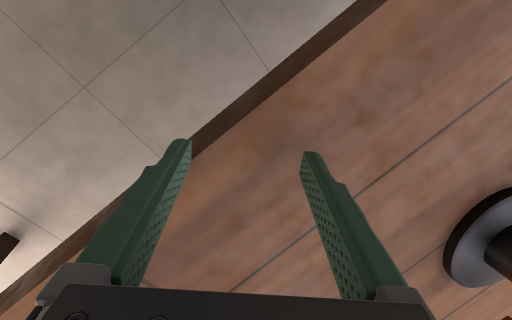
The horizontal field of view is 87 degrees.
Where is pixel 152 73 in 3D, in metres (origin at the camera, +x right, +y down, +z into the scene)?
(-0.336, -0.280, 0.873)

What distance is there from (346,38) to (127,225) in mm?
158

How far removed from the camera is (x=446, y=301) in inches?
12.16

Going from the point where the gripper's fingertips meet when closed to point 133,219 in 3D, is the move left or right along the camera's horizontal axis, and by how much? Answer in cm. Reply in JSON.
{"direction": "left", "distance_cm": 3.6}

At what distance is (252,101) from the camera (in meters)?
0.185

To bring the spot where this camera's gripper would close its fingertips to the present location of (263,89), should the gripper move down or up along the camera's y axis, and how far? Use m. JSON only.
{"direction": "up", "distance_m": 0.048}

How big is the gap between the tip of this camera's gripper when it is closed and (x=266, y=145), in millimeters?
21

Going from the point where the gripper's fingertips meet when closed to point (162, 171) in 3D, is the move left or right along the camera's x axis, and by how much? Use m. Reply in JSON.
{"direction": "left", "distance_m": 0.037}

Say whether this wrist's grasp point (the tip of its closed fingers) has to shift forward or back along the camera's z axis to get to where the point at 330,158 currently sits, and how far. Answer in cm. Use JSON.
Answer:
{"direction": "forward", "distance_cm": 3.0}

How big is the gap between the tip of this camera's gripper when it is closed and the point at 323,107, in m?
0.062

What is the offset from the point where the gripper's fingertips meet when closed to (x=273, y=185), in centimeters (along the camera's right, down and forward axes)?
(1.8, 2.0, 2.7)

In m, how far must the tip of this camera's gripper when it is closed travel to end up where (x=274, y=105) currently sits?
0.038

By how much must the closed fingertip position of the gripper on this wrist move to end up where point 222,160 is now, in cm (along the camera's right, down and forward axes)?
(-1.7, 0.2, 1.1)

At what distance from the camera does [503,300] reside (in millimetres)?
338

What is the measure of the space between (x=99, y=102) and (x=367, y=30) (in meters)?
0.915

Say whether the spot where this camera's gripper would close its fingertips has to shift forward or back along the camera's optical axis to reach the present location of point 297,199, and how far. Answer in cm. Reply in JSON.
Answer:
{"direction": "forward", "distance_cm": 3.7}

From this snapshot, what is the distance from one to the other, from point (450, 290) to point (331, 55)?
0.994 ft

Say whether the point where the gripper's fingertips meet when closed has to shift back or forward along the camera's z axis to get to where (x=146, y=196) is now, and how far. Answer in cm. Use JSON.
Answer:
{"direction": "back", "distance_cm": 6.4}

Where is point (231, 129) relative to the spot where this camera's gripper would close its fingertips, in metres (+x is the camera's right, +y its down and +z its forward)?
(-0.010, -0.018, 0.004)

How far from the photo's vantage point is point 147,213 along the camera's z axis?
3.80 inches
